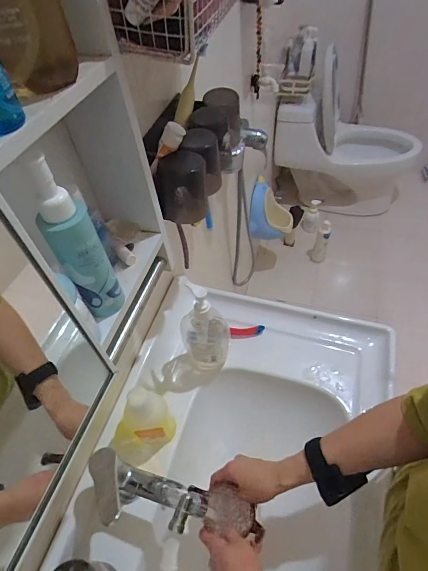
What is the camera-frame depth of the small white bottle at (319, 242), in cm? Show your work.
Edges: (330, 222), (312, 261)
Actual size parallel to the image plane: about 21.1 cm
Apparent size = sqrt((330 - 312)^2 + (261 - 222)^2) = 43 px
Focal length: about 360 px
Depth = focal length * actual size / apparent size = 360 * 21.1 / 43 = 176.7 cm
